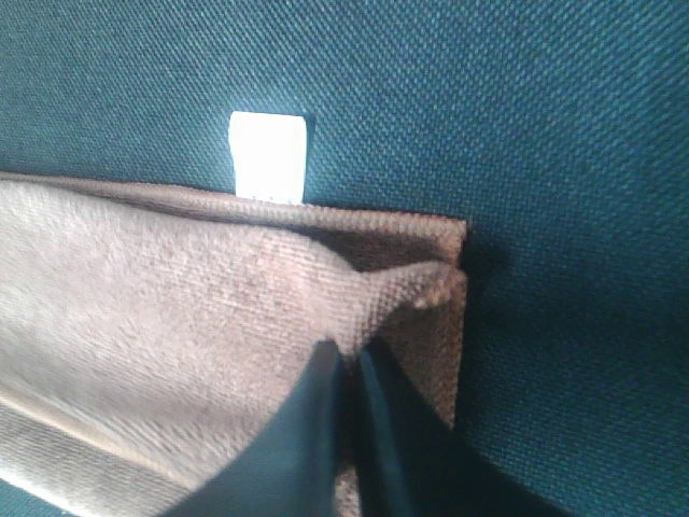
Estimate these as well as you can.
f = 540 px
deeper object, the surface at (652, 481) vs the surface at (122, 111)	the surface at (122, 111)
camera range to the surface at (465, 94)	12.5 centimeters
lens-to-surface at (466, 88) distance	12.5 centimeters
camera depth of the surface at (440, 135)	12.9 centimeters
